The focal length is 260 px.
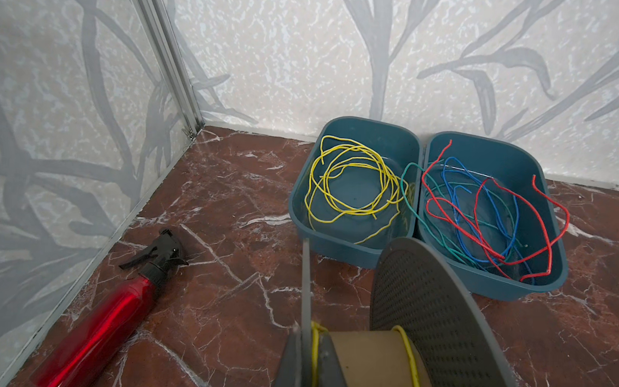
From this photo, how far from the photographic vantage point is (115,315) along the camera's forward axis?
0.281 m

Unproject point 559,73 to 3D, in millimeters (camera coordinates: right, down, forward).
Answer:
(374, -168, 390)

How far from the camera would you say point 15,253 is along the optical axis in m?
0.322

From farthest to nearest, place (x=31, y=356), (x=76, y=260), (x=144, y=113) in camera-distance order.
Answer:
1. (x=144, y=113)
2. (x=76, y=260)
3. (x=31, y=356)

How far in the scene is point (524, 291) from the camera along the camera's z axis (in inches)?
10.95

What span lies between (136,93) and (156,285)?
0.325 metres

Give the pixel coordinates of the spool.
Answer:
[418, 316]

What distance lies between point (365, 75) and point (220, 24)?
0.259 meters

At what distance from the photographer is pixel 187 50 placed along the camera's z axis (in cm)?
49.7

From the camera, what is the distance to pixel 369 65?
444 mm

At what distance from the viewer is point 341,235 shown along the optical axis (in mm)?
382

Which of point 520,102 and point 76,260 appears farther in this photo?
point 520,102

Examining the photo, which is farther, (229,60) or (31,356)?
(229,60)

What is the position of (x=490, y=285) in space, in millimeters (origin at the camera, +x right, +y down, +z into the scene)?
(209, 99, 293)

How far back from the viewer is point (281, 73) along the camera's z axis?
48.8 cm

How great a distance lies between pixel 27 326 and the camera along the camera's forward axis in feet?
1.123

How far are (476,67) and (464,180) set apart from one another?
168mm

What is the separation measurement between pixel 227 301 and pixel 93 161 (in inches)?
11.65
